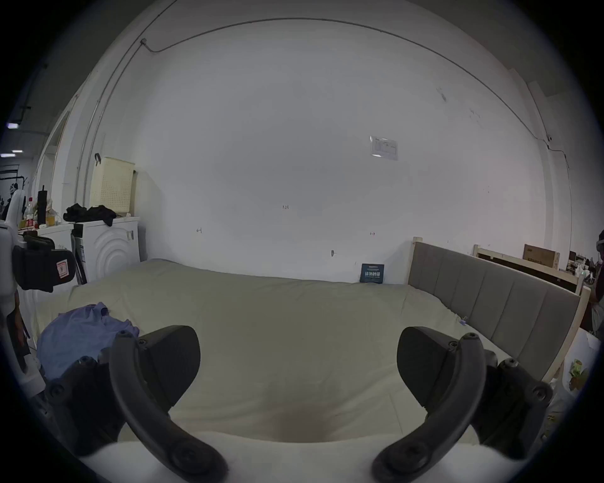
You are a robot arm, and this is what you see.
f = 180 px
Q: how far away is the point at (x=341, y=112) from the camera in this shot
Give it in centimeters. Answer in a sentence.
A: From the viewpoint of this photo, the point at (x=341, y=112) is 106.1 cm away.
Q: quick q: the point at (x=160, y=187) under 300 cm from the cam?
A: yes
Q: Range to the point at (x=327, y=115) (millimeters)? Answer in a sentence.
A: The point at (x=327, y=115) is at a depth of 1068 mm.
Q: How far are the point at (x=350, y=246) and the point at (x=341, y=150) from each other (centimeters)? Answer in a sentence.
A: Measured point to point, the point at (x=350, y=246) and the point at (x=341, y=150) are 66.1 cm apart.
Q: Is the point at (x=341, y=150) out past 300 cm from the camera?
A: no
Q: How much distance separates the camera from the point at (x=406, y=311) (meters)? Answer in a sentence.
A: The camera is separated from the point at (x=406, y=311) by 0.710 m.
